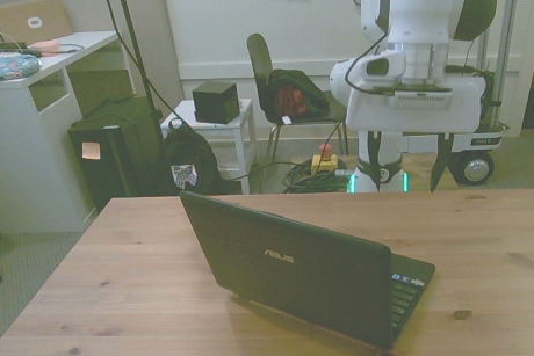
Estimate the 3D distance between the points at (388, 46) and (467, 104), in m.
0.139
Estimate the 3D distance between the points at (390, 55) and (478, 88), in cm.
13.6
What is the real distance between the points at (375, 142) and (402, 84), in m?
0.091
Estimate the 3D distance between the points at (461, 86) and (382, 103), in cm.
11.2
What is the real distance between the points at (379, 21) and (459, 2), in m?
0.116
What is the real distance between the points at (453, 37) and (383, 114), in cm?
17.6
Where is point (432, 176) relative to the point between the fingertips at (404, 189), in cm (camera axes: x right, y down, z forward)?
4.1, -1.9, -1.5
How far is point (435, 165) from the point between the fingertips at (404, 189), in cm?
6.2
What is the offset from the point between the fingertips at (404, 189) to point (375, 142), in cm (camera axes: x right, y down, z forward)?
-5.1, -6.9, -3.8
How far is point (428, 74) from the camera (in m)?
0.610
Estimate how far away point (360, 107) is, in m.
0.655
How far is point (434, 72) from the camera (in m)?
0.611
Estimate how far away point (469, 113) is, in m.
0.648
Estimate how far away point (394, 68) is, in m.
0.614
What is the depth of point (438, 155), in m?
0.683
